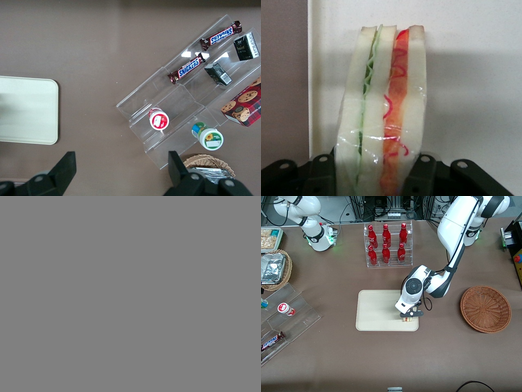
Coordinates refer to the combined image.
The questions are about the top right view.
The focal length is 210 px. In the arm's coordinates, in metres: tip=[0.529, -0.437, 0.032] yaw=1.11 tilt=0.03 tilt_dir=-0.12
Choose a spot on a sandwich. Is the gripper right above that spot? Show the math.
Sandwich: pixel (385, 109)
Spot straight below the gripper: (381, 124)
Error right in the picture ≈ 0.006 m
Error up in the picture ≈ 0.040 m
Picture right, in the arm's axes = (cos(yaw), sin(yaw)) = (cos(1.11), sin(1.11)) = (0.445, 0.896)
Picture up, in the arm's axes = (-sin(yaw), cos(yaw)) = (-0.896, 0.445)
Move = error right × picture right + error up × picture up = 0.006 × (0.445, 0.896) + 0.040 × (-0.896, 0.445) = (-0.033, 0.023) m
Target = tip + move = (0.529, -0.437) + (-0.033, 0.023) = (0.496, -0.414) m
Length of the move = √((-0.033)² + 0.023²) = 0.040 m
Lined up (within 0.02 m)? 0.040 ≥ 0.02, so no
